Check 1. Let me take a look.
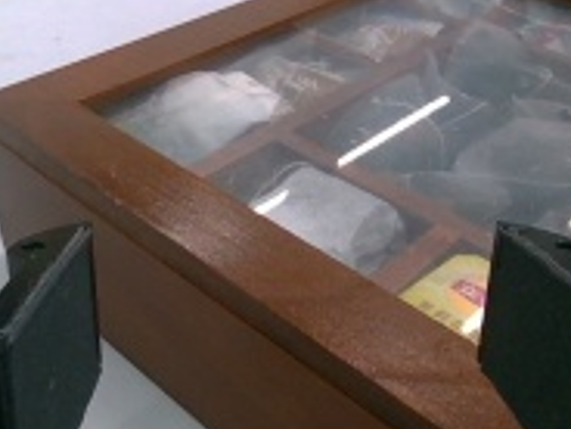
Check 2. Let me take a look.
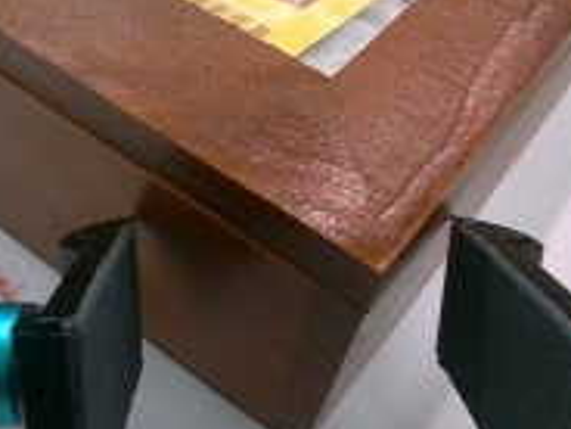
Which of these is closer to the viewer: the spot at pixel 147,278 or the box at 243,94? Going with the box at 243,94.
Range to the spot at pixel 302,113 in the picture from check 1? 22.9 cm.
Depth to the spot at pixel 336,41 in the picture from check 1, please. About 27.7 cm from the camera.
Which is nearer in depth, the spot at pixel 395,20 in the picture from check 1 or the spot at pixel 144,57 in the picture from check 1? The spot at pixel 144,57 in the picture from check 1 is closer.
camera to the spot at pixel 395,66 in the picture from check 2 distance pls The depth is 10.0 cm.
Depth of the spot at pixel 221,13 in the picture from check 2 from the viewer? Maybe 11.5 cm.
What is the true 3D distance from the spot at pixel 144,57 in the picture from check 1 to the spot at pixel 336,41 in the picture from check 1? My estimate is 8.1 cm.
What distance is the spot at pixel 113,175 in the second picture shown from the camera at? Its depth is about 9.7 cm.
